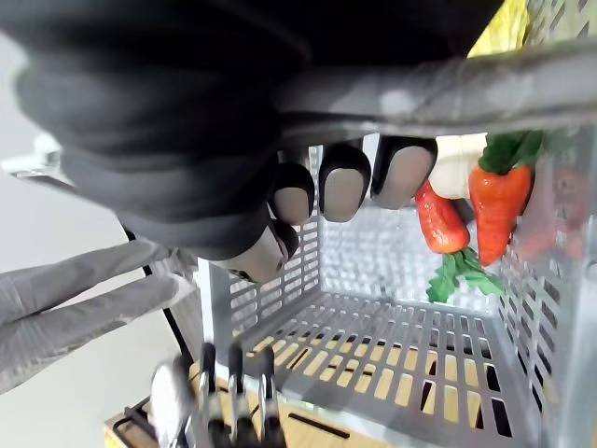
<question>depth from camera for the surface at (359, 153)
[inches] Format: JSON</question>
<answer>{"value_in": 3.5}</answer>
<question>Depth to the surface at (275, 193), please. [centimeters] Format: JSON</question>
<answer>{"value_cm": 9.8}</answer>
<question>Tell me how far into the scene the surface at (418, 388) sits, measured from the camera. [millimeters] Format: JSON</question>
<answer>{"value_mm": 231}</answer>
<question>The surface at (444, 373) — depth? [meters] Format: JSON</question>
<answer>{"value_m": 0.243}</answer>
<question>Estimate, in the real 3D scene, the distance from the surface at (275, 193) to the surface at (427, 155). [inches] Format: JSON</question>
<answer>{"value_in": 1.9}</answer>
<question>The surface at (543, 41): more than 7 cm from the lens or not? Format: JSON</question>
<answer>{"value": true}</answer>
